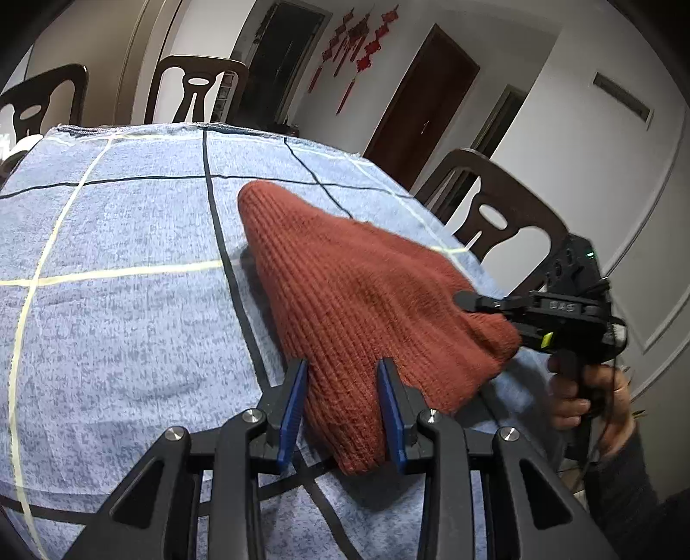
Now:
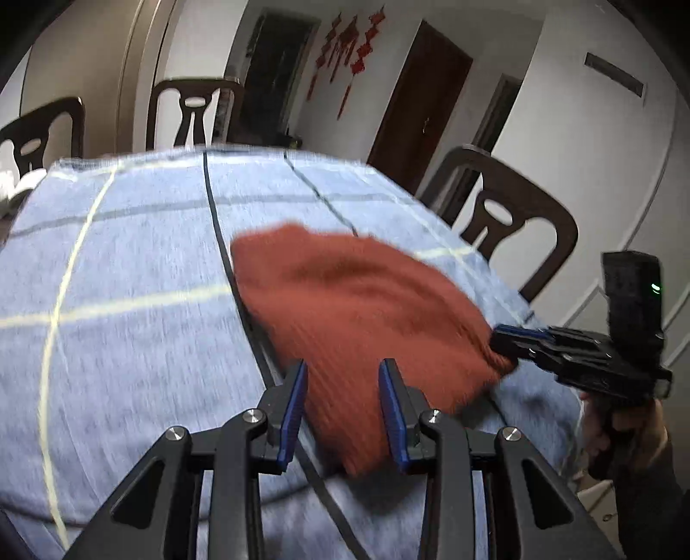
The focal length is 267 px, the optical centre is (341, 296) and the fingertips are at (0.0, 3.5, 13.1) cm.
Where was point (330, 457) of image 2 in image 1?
[322, 451]
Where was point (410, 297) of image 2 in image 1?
[409, 288]
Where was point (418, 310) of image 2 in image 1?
[417, 302]
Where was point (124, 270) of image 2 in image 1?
[111, 236]
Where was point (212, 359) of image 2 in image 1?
[198, 334]
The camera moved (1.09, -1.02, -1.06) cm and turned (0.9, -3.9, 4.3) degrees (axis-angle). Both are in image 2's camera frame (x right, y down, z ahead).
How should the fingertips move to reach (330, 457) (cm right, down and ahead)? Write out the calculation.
Match in image 1: (322, 451)
Lens distortion: significant, but it mostly cancels in the depth
With the camera's turn undone = (322, 451) rotated by (-0.9, 3.9, -4.3) degrees = (352, 457)
Disparity in x = 352 - 330 = 22 px
Pixels from centre = 352 - 341 = 11 px
Depth = (focal length * move right - pixels from centre * move ahead) / disparity = (267 * 1.09 - 11 * (-1.06)) / 22 = (291.03 - (-11.66)) / 22 = 302.69 / 22 = 13.8 cm
Right of the camera ~ -0.7 cm
Down from the camera ~ 9.6 cm
Offset = (right, down, depth) - fingertips = (-0.7, 9.6, 13.8) - (0.0, 3.5, 13.1) = (-0.7, 6.1, 0.7) cm
Would closing now pinch that exact spot? no
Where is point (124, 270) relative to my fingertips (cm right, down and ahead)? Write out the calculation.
Match in image 1: (111, 236)
Lens distortion: too large to triangulate
Depth by eye ~ 18.2 cm
Right of the camera ~ -19.8 cm
Down from the camera ~ -2.4 cm
Offset = (right, down, depth) - fingertips = (-19.8, -2.4, 18.2) - (0.0, 3.5, 13.1) = (-19.8, -5.9, 5.1) cm
Would closing now pinch that exact spot? no
